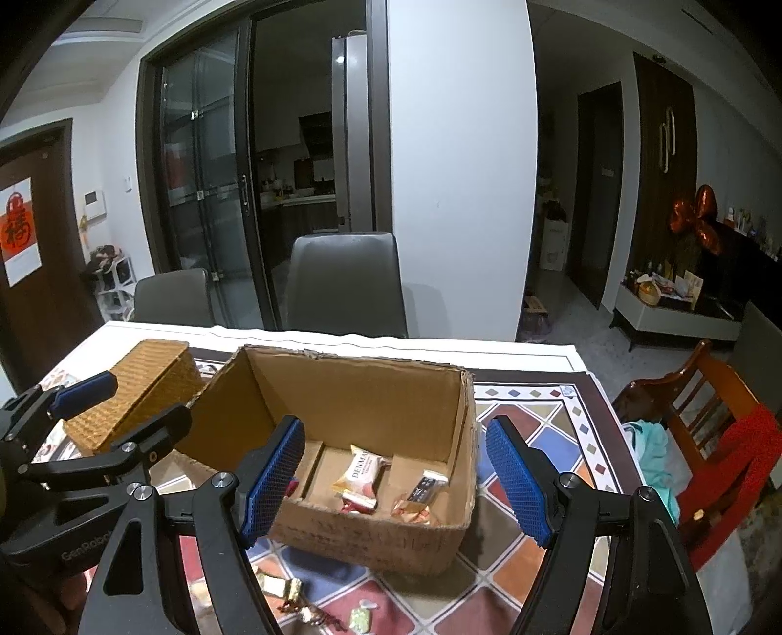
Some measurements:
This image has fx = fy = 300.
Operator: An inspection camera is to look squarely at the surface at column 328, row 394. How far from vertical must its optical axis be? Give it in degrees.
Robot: 89
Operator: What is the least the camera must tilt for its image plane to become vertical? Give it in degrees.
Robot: 27
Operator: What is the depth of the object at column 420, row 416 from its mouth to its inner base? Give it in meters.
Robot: 0.143
